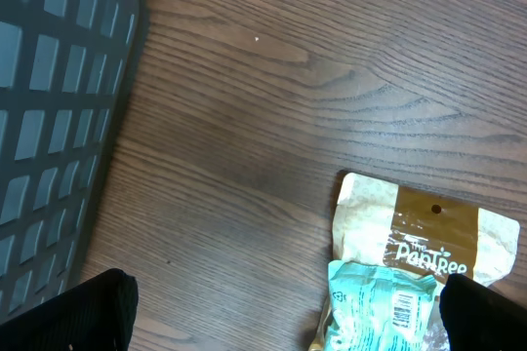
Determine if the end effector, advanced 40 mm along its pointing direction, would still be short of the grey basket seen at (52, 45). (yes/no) Yes.
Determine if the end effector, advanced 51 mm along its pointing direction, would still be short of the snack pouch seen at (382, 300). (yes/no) Yes.
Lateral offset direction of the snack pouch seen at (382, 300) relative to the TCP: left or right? Right.
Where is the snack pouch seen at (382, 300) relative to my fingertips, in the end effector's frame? Right 74 mm, down 115 mm and forward 101 mm.
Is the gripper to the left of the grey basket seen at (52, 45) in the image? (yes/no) No.
